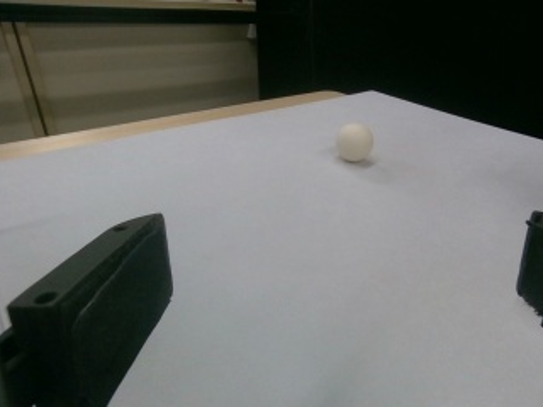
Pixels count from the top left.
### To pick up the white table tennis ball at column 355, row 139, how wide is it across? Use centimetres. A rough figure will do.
roughly 4 centimetres

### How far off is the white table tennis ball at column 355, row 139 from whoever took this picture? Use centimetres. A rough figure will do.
roughly 37 centimetres

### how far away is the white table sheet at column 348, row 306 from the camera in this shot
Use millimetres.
roughly 215 millimetres

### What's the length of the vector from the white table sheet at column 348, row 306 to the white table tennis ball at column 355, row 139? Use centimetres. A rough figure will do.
roughly 20 centimetres

